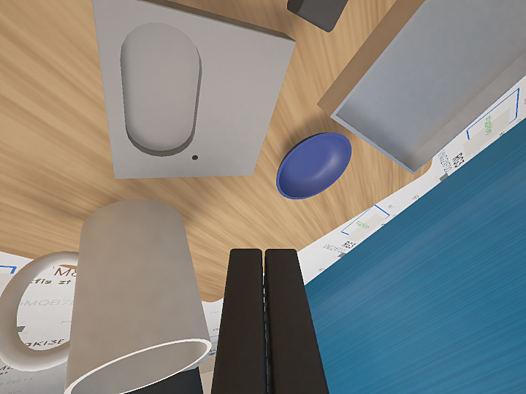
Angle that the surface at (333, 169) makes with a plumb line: 42 degrees
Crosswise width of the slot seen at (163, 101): 3.9 centimetres
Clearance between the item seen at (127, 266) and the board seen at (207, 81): 3.7 centimetres
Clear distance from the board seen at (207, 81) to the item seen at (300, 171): 2.4 centimetres
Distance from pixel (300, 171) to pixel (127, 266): 17.0 centimetres
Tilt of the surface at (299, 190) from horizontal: 48 degrees
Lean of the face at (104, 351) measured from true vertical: 0 degrees
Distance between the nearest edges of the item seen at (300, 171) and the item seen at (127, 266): 9.3 centimetres
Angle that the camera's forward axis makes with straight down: 52 degrees
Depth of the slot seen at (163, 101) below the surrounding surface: 0.7 centimetres
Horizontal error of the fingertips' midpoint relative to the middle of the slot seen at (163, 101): 2.3 centimetres
